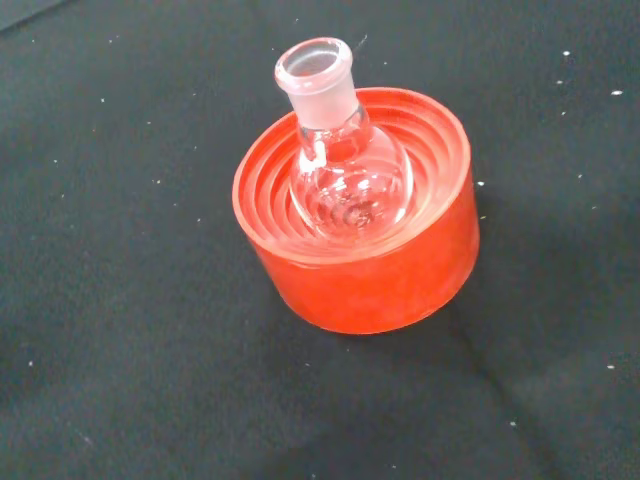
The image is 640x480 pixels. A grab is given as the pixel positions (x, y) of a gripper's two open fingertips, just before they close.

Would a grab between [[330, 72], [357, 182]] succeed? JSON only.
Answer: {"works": true}

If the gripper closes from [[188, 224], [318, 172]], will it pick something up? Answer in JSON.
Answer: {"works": false, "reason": "finger_hits_object"}

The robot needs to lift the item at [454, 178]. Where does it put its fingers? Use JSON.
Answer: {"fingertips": [[244, 138], [397, 72]]}

